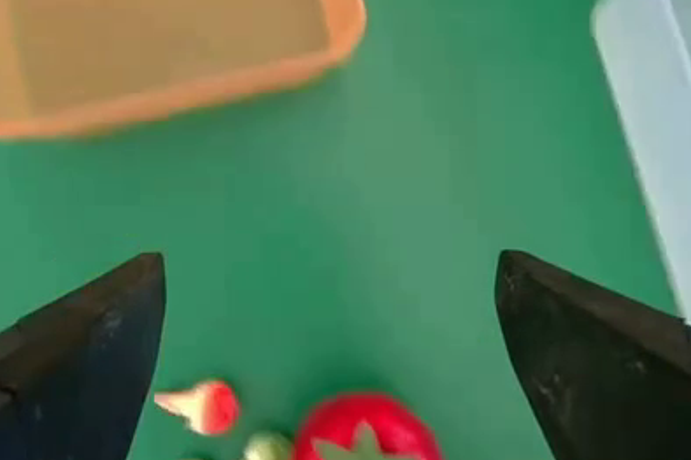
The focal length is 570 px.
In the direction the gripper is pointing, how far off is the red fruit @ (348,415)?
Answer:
Approx. 4.3 in
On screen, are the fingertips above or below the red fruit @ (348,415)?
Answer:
Above
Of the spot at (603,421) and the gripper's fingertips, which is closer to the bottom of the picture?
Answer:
The spot at (603,421)
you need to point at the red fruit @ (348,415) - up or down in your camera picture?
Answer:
Down
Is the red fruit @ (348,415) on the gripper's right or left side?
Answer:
Right
